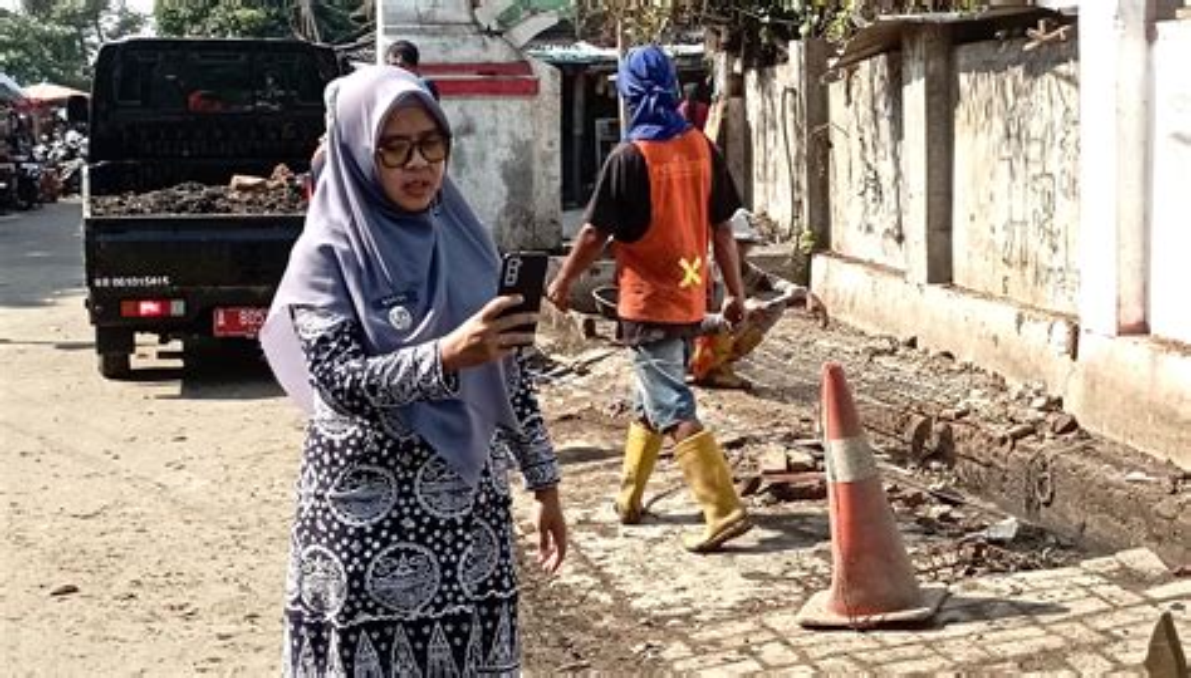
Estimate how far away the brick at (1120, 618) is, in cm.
521.1
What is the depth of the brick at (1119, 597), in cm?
544.9
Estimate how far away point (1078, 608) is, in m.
5.320
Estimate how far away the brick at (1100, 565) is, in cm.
579.7
